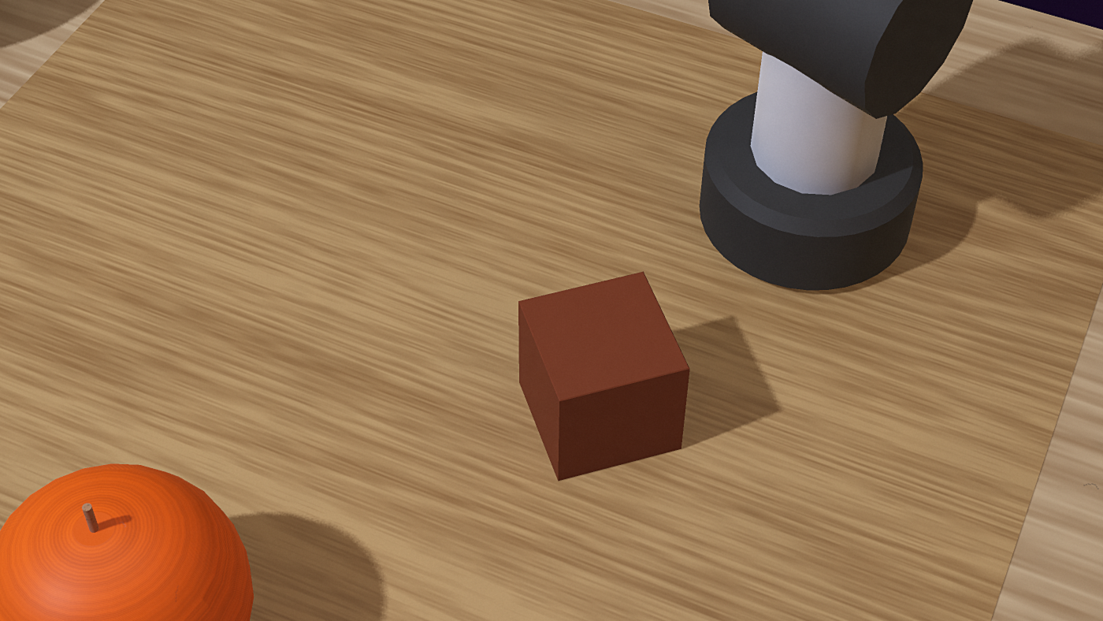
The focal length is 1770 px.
Of the point at (158,495) and the point at (142,460), the camera is closer to the point at (158,495).
The distance between the lens and the point at (693,86) is 27.0 inches.
The estimated depth of the block seen at (602,375) from the camera is 21.2 inches.
The point at (827,279) appears at a camera distance of 23.9 inches.
Looking at the point at (948,33) and the point at (224,560), the one further back is the point at (948,33).
